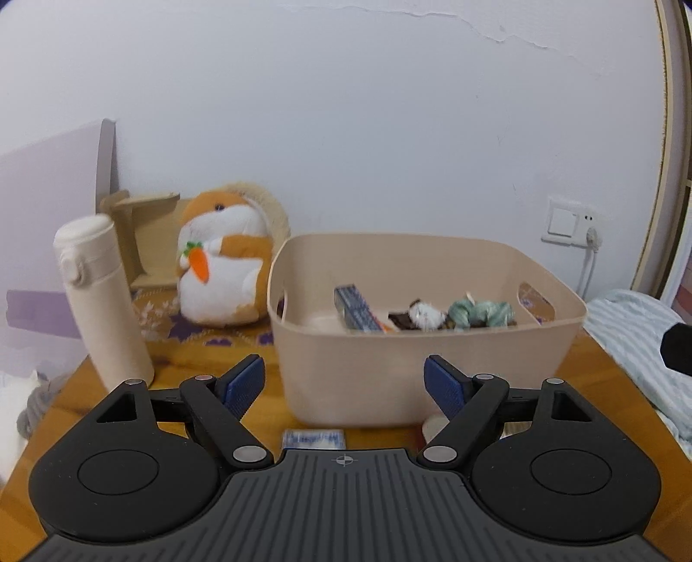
Is it the bin @ column 415, row 372 or the wooden table @ column 260, row 415 that's closer to the camera? Return JSON.
Answer:
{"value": "bin"}
the small white toy @ column 426, row 316 further than 72 centimetres from cam
Return JSON.
Answer:
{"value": false}
what is distance between the cream bottle @ column 102, row 298 and the small white toy @ column 426, row 316
Give it in cm. Return JSON.
Answer:
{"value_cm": 30.7}
whats closer to the camera the small packet @ column 315, row 439 or the switch @ column 565, row 223
Return JSON.
Answer:
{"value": "small packet"}
How far is the blue box @ column 357, row 307 from me, looking through this camera? Give it in cm. Return JSON.
Answer:
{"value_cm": 33.8}
